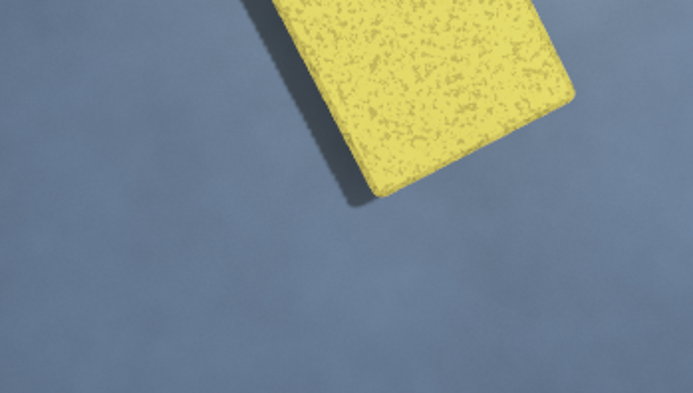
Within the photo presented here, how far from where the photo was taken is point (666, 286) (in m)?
0.418

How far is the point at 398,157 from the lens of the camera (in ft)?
1.242

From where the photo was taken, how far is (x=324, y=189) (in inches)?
16.07

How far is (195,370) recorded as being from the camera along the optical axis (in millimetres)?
417
